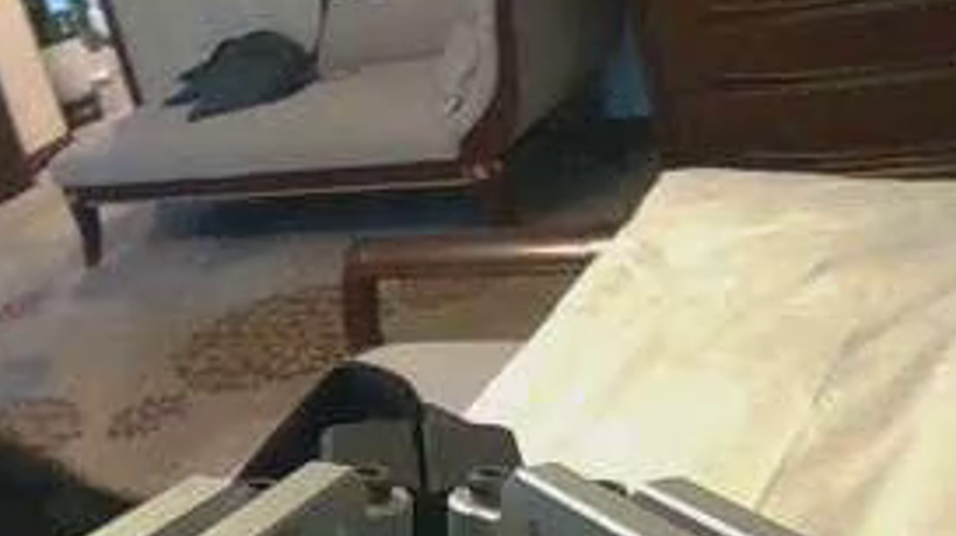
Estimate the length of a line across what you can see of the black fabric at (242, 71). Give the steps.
Real size: about 46.8 cm
Endpoints: (176, 88), (309, 55)
Apparent size = sqrt((309 - 176)^2 + (88 - 55)^2) = 137 px
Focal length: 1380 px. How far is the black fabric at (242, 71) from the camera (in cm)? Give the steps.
Distance = focal length * real size / apparent size = 1380 * 46.8 / 137 = 471.4 cm
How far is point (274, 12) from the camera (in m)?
4.586
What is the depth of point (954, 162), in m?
3.150
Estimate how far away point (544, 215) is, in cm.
357.2
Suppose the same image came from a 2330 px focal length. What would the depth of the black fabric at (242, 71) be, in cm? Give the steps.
Distance = focal length * real size / apparent size = 2330 * 46.8 / 137 = 795.9 cm
